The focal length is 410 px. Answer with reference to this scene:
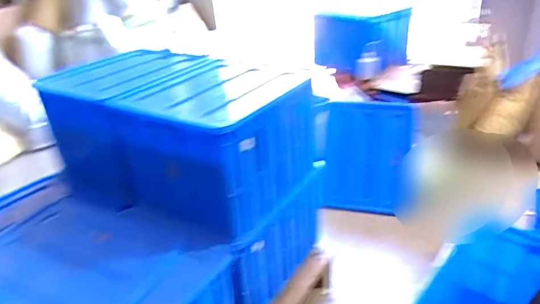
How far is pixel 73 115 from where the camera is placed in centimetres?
136.8

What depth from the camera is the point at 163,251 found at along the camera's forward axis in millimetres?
1217

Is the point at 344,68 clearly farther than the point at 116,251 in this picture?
Yes

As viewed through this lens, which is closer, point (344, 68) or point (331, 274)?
point (331, 274)

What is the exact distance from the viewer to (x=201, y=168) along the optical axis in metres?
1.278

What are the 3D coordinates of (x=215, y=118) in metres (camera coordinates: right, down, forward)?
(-0.151, -0.092, 1.118)

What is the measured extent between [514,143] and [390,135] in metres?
0.737

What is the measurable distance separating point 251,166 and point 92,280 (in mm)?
545

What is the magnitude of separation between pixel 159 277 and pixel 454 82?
5.170ft

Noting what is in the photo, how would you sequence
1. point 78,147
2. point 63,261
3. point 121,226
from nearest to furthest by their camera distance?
point 63,261 → point 121,226 → point 78,147

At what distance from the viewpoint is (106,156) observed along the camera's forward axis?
4.523ft

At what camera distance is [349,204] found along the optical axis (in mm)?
2009

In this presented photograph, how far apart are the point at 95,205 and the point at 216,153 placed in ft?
1.579

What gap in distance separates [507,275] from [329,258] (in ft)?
2.027

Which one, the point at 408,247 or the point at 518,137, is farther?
the point at 518,137

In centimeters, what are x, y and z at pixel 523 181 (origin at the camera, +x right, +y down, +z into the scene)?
(137.6, 15.9, 220.7)

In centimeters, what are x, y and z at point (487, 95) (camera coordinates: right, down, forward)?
(117.8, -30.3, 219.6)

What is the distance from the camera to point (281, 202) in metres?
1.431

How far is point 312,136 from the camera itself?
1491 millimetres

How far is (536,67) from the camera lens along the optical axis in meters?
2.188

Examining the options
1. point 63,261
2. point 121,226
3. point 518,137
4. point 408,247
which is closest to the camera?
point 63,261

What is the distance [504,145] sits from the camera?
2.212 metres

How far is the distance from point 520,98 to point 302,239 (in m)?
1.509
